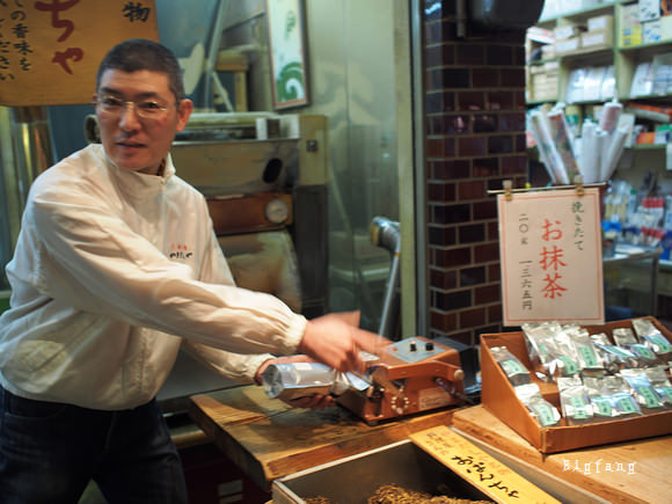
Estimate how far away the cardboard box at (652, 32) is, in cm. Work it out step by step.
Edge pixels: (652, 20), (652, 42)
Physical span ≈ 16.8 cm
Span in pixels = 42 - 20 = 22 px
Focal length ≈ 630 px
Depth = focal length · physical span / span in pixels = 630 · 16.8 / 22 = 481.1 cm
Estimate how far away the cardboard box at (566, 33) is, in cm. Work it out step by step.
Edge pixels: (553, 34), (580, 29)
Physical span ≈ 23.5 cm
Span in pixels = √((580 - 553)² + (34 - 29)²) = 27 px
Depth = focal length · physical span / span in pixels = 630 · 23.5 / 27 = 548.3 cm
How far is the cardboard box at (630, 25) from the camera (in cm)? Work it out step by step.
Edge pixels: (629, 3), (630, 46)
Physical span ≈ 34.0 cm
Span in pixels = √((630 - 629)² + (46 - 3)²) = 43 px
Depth = focal length · physical span / span in pixels = 630 · 34.0 / 43 = 498.1 cm
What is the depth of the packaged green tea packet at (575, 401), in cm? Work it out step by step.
Edge pixels: (572, 377), (578, 422)
Physical span ≈ 10.8 cm
Span in pixels = √((578 - 572)² + (422 - 377)²) = 45 px
Depth = focal length · physical span / span in pixels = 630 · 10.8 / 45 = 151.2 cm
